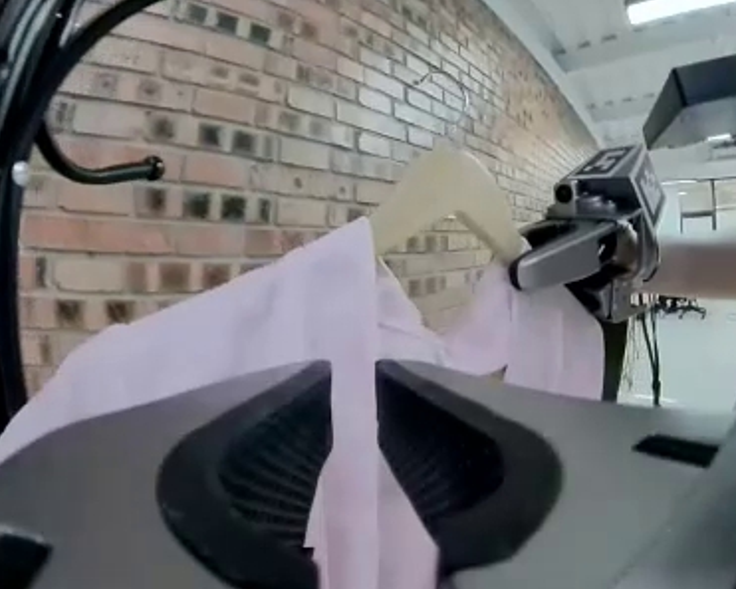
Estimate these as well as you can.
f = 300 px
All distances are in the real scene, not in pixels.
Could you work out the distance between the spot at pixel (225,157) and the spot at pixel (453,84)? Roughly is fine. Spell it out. Eighty-six centimetres.
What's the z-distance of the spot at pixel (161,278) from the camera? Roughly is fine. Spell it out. Forty-four centimetres.
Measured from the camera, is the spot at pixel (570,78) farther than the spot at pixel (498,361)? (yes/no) Yes.
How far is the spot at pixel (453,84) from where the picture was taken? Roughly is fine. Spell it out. Eighty-six centimetres.
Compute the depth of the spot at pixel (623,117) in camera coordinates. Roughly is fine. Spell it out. Two hundred sixty-two centimetres.
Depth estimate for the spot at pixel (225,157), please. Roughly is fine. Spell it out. Forty-six centimetres.
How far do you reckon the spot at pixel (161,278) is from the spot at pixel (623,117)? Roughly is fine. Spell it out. Four hundred sixty-three centimetres.
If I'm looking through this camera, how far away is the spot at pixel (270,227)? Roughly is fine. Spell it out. Fifty-five centimetres.
